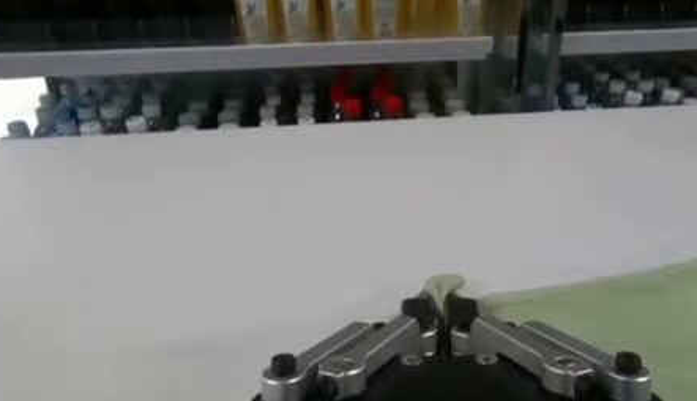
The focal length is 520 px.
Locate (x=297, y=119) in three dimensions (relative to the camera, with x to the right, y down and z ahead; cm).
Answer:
(-9.4, -15.4, 99.9)

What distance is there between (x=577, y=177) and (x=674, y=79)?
1.01 m

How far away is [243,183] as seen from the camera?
0.33 m

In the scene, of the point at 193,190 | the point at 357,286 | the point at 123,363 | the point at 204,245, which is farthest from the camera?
the point at 193,190

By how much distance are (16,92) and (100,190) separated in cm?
141.2

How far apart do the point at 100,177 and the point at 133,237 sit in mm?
78

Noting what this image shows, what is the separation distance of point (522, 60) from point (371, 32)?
26.1cm

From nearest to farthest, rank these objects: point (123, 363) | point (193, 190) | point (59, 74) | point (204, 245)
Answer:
1. point (123, 363)
2. point (204, 245)
3. point (193, 190)
4. point (59, 74)

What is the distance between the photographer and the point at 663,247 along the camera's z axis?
25.1 centimetres

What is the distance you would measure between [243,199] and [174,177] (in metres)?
0.06

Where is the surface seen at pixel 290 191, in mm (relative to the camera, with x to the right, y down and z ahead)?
(-33, -5, 316)

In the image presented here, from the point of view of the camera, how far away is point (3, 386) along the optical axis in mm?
208

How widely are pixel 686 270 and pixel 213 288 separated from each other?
0.726 ft

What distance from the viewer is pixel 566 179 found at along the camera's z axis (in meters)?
0.31

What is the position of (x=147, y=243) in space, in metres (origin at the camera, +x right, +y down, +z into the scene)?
(-0.101, 0.022, 0.279)

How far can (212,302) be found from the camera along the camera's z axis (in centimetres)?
23.9

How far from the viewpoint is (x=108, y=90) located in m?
1.10

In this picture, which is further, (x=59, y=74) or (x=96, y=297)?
(x=59, y=74)

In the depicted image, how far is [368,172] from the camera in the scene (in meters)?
0.33

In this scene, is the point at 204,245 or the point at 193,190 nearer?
the point at 204,245

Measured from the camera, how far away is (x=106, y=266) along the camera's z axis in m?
0.27

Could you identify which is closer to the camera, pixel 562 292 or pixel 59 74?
pixel 562 292

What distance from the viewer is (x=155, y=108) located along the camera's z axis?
1.01 metres
